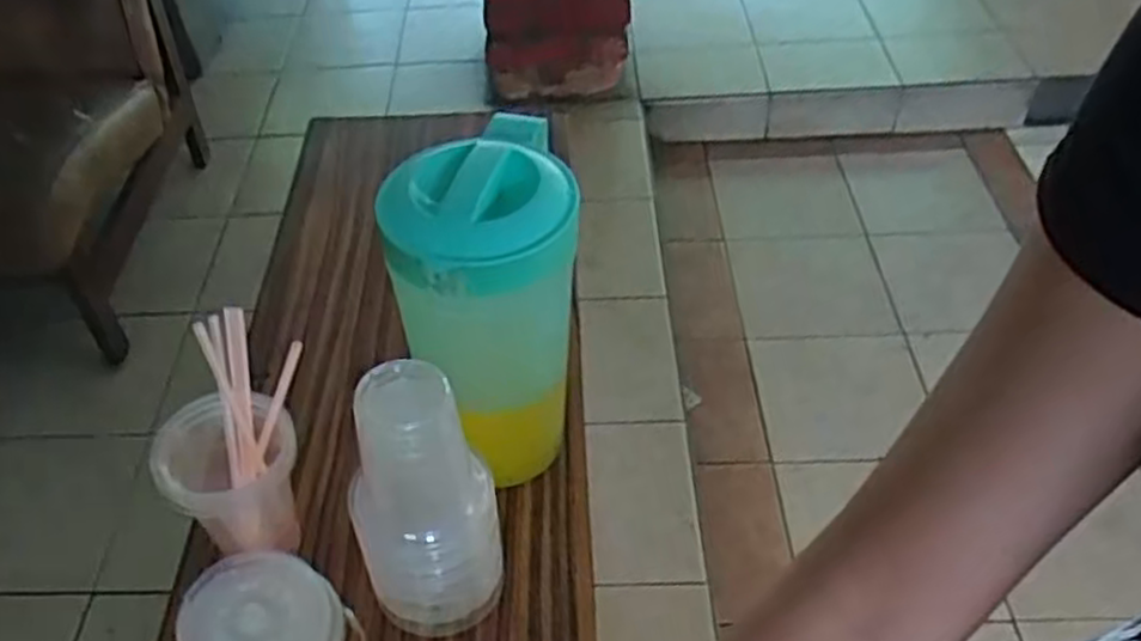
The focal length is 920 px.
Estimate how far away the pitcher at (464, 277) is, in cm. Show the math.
Endpoints: (456, 140), (544, 473)
Physical size ≈ 23.4 cm
Apparent size = sqrt((544 - 456)^2 + (473 - 140)^2) = 344 px
Depth = focal length * physical size / apparent size = 920 * 23.4 / 344 = 62.6 cm
